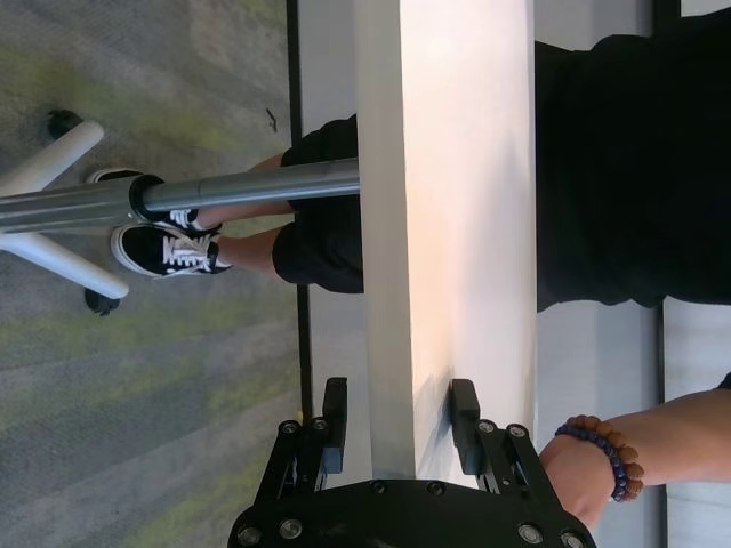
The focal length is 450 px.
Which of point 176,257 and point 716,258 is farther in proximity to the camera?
point 176,257

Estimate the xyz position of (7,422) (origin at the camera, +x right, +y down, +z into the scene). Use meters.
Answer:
(-0.587, 0.241, 0.732)

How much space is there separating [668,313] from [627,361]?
14.6cm

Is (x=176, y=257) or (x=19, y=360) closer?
(x=19, y=360)

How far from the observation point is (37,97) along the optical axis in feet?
2.566

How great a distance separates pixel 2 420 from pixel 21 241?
0.301 m

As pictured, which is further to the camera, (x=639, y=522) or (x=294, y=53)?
(x=294, y=53)

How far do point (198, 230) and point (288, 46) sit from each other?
32.10 inches

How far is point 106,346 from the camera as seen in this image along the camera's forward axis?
890mm

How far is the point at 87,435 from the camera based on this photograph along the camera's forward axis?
0.850 meters

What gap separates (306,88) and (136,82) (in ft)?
2.043

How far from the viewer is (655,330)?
1043 mm

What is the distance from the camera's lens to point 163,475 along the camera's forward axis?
1007 millimetres

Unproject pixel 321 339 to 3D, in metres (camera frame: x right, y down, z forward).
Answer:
(-0.144, 0.207, 1.480)

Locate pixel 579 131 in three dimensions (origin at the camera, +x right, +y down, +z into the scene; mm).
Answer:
(260, -176, 544)

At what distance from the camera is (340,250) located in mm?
714

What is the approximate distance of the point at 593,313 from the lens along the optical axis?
43.32 inches

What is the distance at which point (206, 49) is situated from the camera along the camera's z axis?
114.3cm

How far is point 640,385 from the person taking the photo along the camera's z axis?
106.1cm

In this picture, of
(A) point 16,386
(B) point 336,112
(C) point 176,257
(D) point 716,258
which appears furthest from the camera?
(B) point 336,112

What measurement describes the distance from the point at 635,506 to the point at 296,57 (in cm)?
156.7

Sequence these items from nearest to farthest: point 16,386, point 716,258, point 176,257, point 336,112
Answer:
point 716,258
point 16,386
point 176,257
point 336,112

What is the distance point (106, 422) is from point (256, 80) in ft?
3.246
